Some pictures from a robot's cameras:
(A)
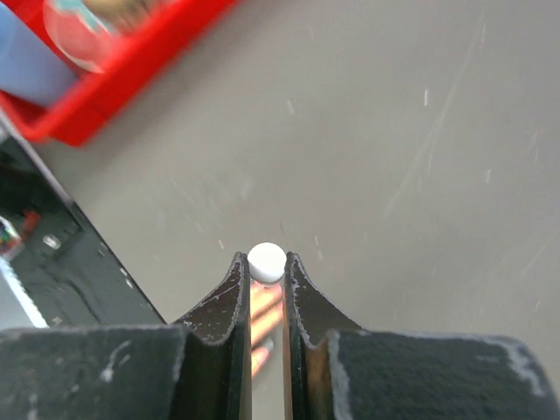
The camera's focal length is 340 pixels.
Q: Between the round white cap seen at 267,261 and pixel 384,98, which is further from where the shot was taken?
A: Pixel 384,98.
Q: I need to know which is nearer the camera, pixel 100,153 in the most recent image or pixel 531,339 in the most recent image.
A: Pixel 531,339 in the most recent image.
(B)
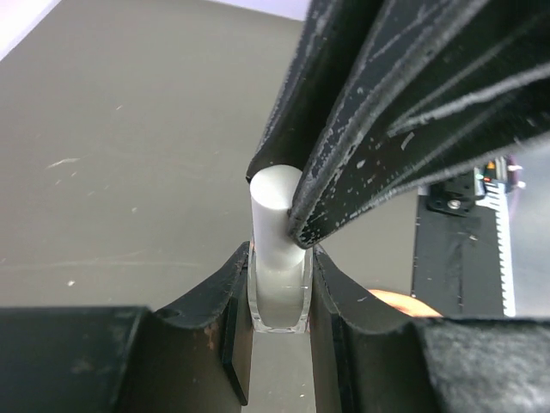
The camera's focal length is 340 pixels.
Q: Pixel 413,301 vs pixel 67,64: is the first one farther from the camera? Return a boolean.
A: False
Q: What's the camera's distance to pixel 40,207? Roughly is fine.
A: 435 millimetres.
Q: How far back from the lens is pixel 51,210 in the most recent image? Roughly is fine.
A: 434 millimetres.
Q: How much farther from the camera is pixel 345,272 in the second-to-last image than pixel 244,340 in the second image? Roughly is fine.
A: 271 millimetres.
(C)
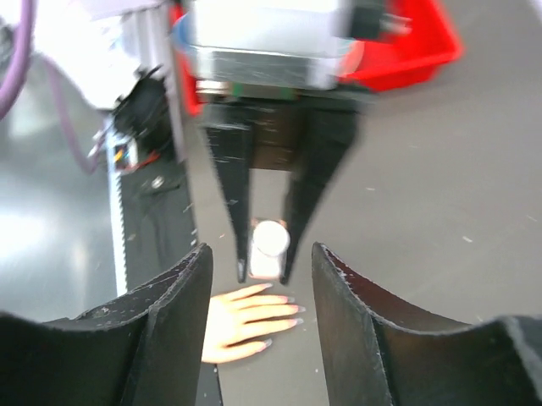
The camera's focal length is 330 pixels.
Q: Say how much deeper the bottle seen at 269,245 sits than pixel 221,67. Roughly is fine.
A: 65 millimetres.
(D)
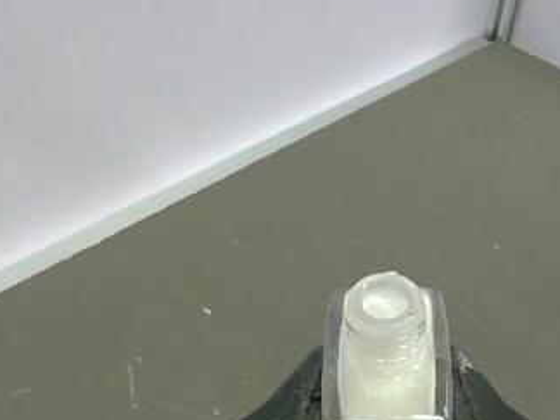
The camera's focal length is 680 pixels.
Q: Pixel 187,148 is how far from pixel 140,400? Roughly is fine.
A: 263 millimetres.
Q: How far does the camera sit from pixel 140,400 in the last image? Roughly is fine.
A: 465 millimetres.
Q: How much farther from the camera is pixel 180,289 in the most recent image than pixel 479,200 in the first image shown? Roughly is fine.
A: 176 millimetres.
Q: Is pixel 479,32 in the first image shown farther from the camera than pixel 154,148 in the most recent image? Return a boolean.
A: False
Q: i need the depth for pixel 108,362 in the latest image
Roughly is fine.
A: 490 millimetres.
